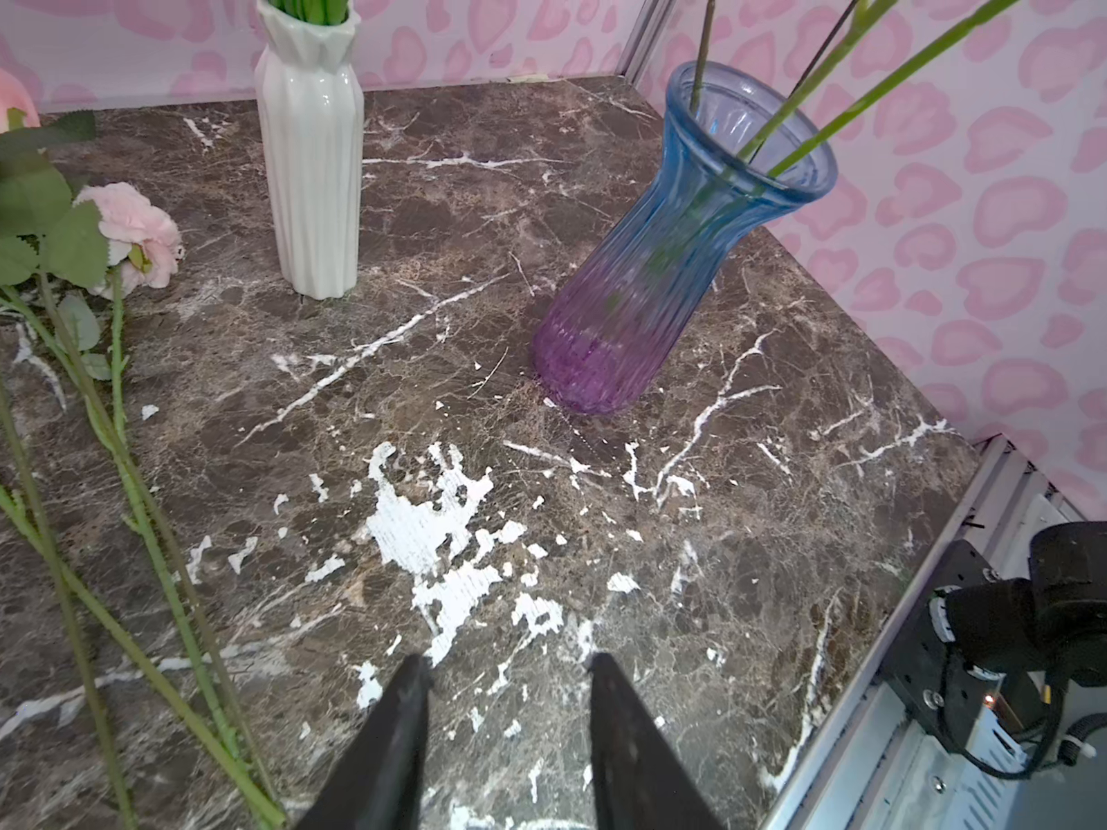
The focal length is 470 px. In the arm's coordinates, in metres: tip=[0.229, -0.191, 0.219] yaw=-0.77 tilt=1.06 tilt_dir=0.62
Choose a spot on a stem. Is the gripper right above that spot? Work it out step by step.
Stem: pixel (5, 413)
Spot straight below the gripper: (398, 708)
Gap right in the image ≈ -0.247 m
Gap up in the image ≈ 0.139 m
Image right, in the arm's axes = (cos(yaw), sin(yaw)) = (cos(-0.77), sin(-0.77)) = (0.718, -0.696)
Image up, in the arm's axes = (-sin(yaw), cos(yaw)) = (0.696, 0.718)
Move = gap right × image right + gap up × image up = -0.247 × (0.718, -0.696) + 0.139 × (0.696, 0.718) = (-0.081, 0.272) m
New position = tip + move = (0.229, -0.191) + (-0.081, 0.272) = (0.148, 0.081) m
Length of the move = √((-0.081)² + 0.272²) = 0.284 m
Lined up (within 0.02 m)? 0.284 ≥ 0.02, so no
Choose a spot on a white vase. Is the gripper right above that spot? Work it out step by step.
White vase: pixel (309, 93)
Spot straight below the gripper: (398, 708)
Gap right in the image ≈ -0.096 m
Gap up in the image ≈ 0.265 m
Image right, in the arm's axes = (cos(yaw), sin(yaw)) = (cos(-0.77), sin(-0.77)) = (0.718, -0.696)
Image up, in the arm's axes = (-sin(yaw), cos(yaw)) = (0.696, 0.718)
Move = gap right × image right + gap up × image up = -0.096 × (0.718, -0.696) + 0.265 × (0.696, 0.718) = (0.116, 0.257) m
New position = tip + move = (0.229, -0.191) + (0.116, 0.257) = (0.345, 0.066) m
Length of the move = √(0.116² + 0.257²) = 0.282 m
Lined up (within 0.02 m)? 0.282 ≥ 0.02, so no
